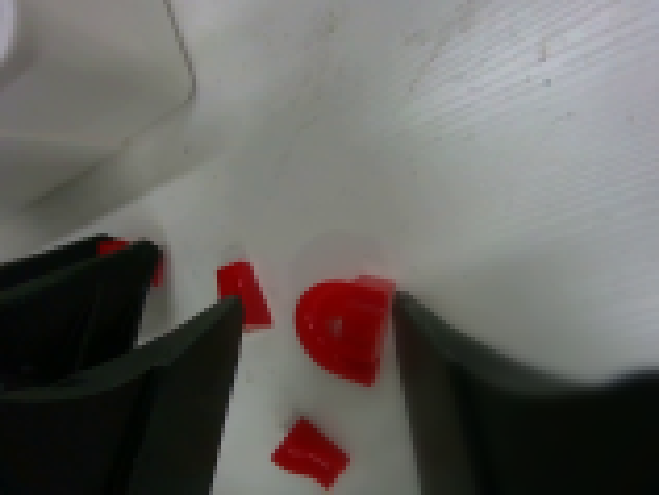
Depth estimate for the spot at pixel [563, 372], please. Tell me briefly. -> Maybe 16.0 cm.
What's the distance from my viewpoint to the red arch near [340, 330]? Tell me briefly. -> Close to 18.8 cm.
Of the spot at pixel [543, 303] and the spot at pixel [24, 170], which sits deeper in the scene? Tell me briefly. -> That would be the spot at pixel [24, 170].
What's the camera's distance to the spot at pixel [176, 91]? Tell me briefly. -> I'd estimate 19.2 cm.
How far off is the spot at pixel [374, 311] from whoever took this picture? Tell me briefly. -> About 17.0 cm from the camera.
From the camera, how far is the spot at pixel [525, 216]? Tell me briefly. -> I'd estimate 15.8 cm.
